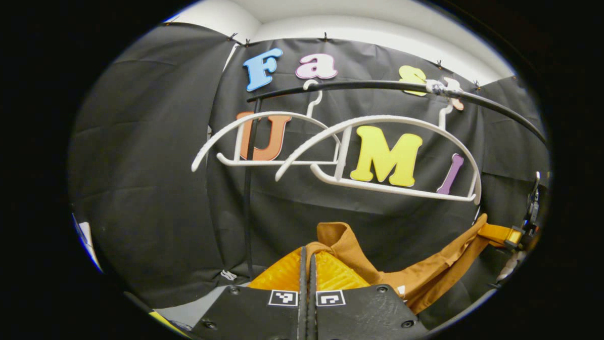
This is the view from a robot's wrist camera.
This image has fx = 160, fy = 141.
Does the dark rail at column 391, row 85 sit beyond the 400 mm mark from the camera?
No.

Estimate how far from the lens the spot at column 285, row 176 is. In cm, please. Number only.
77.5

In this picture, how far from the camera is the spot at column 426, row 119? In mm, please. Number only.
610

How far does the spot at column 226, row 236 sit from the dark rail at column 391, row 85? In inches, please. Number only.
45.2

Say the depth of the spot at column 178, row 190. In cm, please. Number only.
65.0

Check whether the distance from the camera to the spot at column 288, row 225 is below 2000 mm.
Yes.

